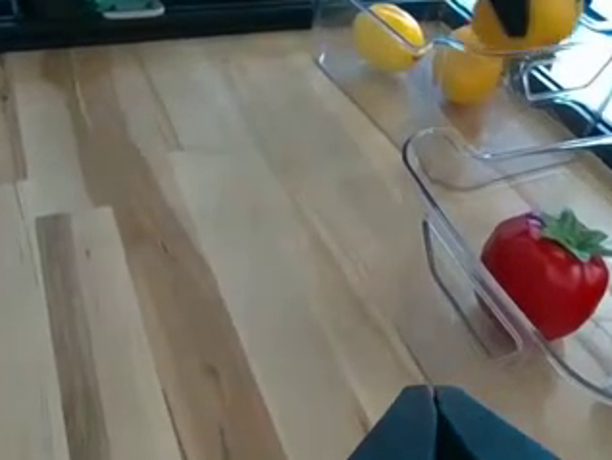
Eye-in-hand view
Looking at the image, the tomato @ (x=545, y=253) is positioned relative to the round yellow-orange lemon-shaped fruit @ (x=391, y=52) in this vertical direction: down.
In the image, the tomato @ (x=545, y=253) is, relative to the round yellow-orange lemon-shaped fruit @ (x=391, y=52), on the right.
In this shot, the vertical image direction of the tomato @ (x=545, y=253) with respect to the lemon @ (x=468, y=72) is down.
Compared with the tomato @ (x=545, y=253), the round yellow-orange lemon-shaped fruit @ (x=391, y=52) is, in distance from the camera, farther.
